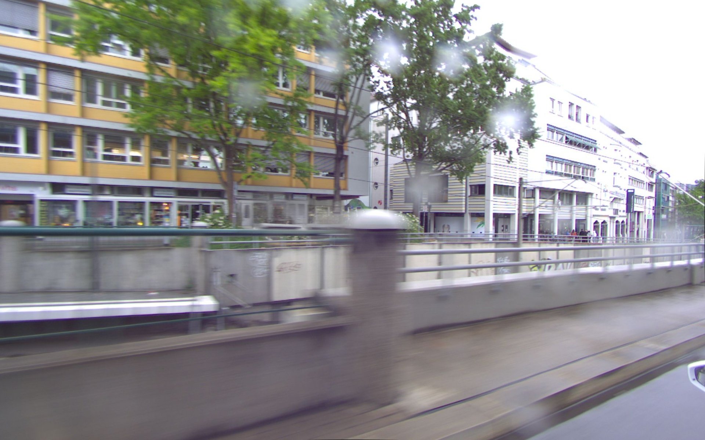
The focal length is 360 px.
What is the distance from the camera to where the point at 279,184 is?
94.1 feet

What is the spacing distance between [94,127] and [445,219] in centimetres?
3334

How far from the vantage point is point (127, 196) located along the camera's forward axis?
77.8 feet

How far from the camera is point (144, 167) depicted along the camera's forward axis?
23.9 metres

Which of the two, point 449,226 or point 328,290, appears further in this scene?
point 449,226

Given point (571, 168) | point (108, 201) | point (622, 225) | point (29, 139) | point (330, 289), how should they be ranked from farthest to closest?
point (622, 225) > point (571, 168) > point (29, 139) > point (108, 201) > point (330, 289)

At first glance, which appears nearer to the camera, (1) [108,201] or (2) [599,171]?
(1) [108,201]

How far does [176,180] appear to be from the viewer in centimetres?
2469

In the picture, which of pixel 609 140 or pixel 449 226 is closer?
pixel 449 226

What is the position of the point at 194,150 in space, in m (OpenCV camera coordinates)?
(-14.10, -6.10, 31.78)

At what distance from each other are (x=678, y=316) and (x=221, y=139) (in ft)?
70.6

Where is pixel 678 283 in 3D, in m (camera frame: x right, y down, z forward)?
(7.71, 1.41, 8.62)

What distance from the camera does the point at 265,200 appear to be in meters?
28.7

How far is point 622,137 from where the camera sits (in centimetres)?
6945

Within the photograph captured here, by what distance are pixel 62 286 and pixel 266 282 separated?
18.6ft

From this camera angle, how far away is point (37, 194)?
21.3 m

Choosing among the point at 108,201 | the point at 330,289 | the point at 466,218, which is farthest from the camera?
the point at 466,218

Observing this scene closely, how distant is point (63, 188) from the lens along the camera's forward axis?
72.8 feet

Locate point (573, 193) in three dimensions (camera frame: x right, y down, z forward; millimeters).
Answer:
(28324, -3621, 46912)

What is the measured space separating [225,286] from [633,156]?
271ft

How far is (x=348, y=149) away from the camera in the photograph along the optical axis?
31982mm

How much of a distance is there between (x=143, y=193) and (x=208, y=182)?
4162 millimetres

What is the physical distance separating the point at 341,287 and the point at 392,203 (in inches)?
1295
